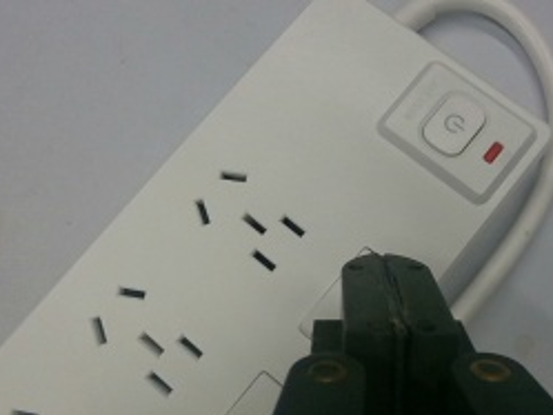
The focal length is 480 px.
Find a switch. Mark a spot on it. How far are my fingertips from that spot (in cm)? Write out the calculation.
Where the fingertips would meet: at (377, 293), depth ≈ 11.2 cm
Switch: at (456, 120), depth ≈ 13.8 cm
Forward = object depth − fingertip depth = 13.8 − 11.2 = 2.6 cm
Right of the fingertips ≈ 2.5 cm
Down from the fingertips ≈ -4.8 cm
Total distance = √(forward² + right² + down²) = √(2.6² + 2.5² + (-4.8)²) = 6.0 cm
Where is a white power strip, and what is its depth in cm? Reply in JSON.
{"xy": [360, 149], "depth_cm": 14.1}
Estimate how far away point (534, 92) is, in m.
0.17
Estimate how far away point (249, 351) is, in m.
0.13
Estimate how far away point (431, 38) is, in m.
0.17
